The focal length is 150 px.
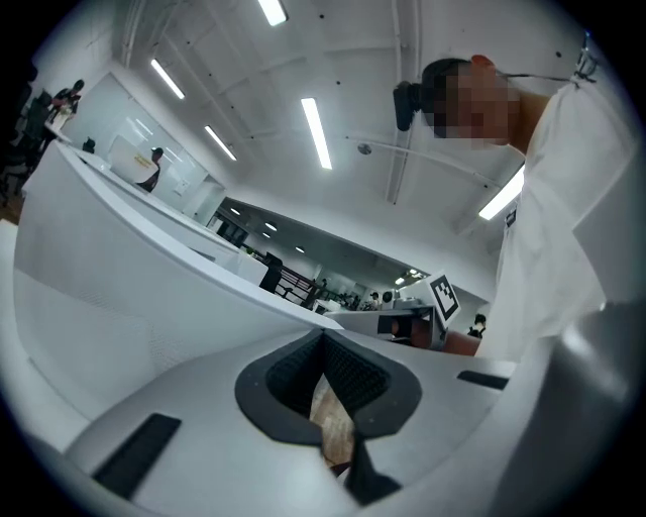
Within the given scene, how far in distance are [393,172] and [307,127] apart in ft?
6.577

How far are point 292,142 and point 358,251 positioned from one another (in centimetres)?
375.7

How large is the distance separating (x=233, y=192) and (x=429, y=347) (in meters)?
5.866

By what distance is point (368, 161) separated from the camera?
8.910 feet

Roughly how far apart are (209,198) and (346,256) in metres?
5.178

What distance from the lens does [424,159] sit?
6.448 ft

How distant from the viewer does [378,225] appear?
326.5cm

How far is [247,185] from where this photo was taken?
4446 millimetres

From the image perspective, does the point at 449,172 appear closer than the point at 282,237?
Yes

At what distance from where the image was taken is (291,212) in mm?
3847

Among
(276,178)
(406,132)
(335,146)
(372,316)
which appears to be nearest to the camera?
(372,316)

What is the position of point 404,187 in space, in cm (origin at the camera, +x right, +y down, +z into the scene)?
(166.3, -140.0, 271.9)

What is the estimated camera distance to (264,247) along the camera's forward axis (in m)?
5.285

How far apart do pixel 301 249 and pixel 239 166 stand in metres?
3.824

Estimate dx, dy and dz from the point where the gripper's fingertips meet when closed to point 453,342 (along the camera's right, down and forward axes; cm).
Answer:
(17.7, 6.9, 4.8)

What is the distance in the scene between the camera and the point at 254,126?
311.5 centimetres

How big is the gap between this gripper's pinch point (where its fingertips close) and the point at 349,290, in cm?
516.9

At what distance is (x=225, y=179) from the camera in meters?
4.586

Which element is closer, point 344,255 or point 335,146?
point 335,146

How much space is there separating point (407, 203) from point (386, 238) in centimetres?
95.6

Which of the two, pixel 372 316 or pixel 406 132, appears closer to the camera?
pixel 372 316

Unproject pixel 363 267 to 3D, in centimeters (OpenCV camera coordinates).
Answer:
(142.1, 36.4, 506.4)

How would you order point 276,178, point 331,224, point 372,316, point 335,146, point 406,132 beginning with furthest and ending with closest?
point 276,178 > point 331,224 > point 335,146 > point 406,132 > point 372,316

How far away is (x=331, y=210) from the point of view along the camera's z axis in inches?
141.48

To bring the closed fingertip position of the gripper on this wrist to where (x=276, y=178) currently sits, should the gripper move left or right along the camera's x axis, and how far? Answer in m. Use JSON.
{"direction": "left", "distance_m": 1.384}

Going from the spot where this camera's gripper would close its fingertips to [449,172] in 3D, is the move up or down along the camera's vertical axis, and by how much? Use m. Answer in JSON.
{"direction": "up", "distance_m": 1.451}

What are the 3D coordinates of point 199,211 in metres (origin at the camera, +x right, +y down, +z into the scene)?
(-4.190, -1.536, 4.292)
